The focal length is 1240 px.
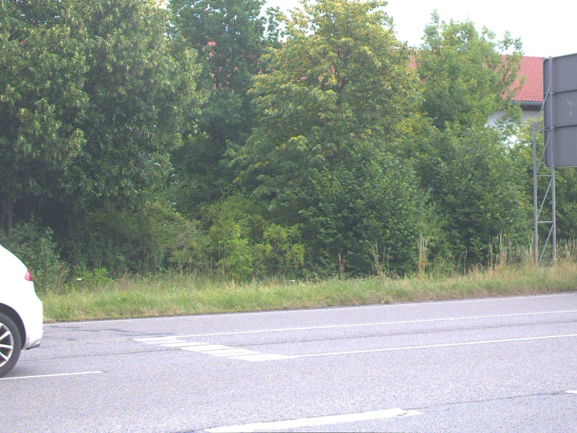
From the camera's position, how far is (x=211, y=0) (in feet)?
120

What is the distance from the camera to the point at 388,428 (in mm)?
8115

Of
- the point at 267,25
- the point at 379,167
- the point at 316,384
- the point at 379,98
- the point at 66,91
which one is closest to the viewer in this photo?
the point at 316,384

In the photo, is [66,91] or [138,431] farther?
[66,91]

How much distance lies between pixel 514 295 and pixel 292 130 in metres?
10.7

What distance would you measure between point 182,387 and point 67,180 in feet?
58.8

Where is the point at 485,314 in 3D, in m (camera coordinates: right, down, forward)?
(2.93, 1.44, 18.28)

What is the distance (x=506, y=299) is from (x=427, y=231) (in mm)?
8472

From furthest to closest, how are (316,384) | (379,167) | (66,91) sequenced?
(379,167) > (66,91) > (316,384)

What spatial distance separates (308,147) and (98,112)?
5.34m

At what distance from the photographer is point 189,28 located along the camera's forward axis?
35804 millimetres

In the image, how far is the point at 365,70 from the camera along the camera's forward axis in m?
33.1

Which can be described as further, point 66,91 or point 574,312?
point 66,91

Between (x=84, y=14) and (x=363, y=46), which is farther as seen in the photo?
(x=363, y=46)

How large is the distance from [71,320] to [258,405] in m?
3.10

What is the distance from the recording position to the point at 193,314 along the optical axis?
1958cm

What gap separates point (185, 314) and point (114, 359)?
6.72 m

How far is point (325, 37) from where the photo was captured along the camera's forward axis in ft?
100

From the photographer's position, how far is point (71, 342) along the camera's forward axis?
11632mm

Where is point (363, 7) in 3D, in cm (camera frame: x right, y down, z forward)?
(190, -524, 3111)

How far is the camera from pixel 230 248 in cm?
2915

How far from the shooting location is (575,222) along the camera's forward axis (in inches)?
1302

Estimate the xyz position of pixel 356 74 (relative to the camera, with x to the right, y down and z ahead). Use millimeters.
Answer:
(1714, -3558, 31208)
